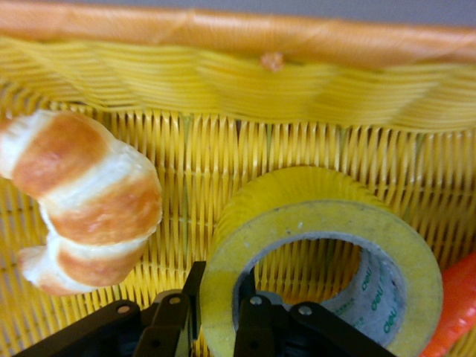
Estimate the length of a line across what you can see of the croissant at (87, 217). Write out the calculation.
Actual size ≈ 8.9 cm
Edge pixels: (66, 111), (101, 286)
Apparent size = √((101 − 66)² + (286 − 111)²) = 178 px
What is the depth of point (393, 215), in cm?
11.4
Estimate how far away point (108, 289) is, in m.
0.196
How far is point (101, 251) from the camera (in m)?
0.137
